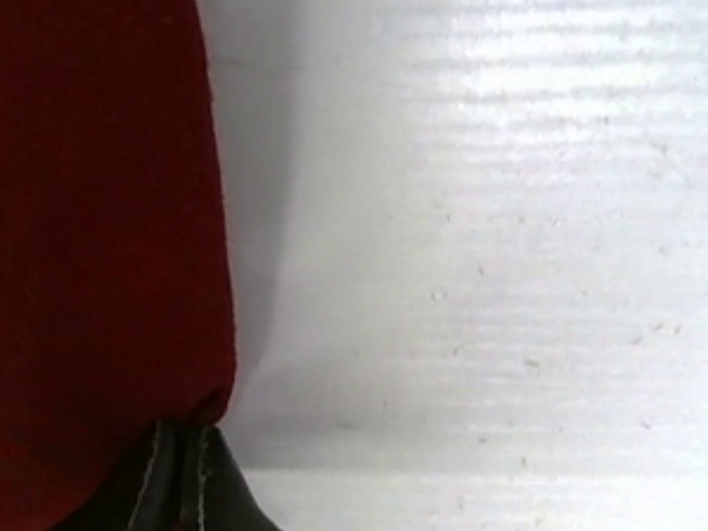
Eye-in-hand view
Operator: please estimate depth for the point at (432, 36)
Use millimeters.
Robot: The point at (432, 36) sits about 112mm away.
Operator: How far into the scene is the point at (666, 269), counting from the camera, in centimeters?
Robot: It's about 13.0cm away.
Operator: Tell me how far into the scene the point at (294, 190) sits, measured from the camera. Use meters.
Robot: The point at (294, 190) sits about 0.122m away.
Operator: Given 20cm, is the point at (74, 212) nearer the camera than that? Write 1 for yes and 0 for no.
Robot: 1
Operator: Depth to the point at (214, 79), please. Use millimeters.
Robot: About 114mm.
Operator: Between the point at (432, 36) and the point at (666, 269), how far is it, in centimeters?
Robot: I get 4.6cm.
